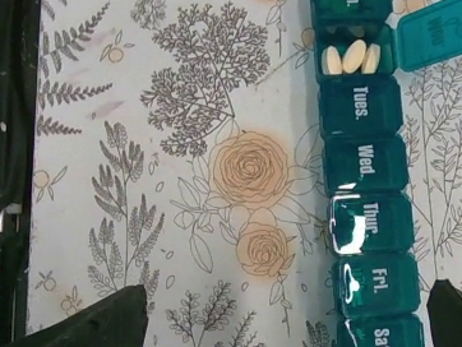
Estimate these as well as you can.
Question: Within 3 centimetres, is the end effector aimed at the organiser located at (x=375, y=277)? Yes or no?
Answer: No.

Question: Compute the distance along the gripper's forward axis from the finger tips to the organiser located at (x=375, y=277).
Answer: 5.1 centimetres.

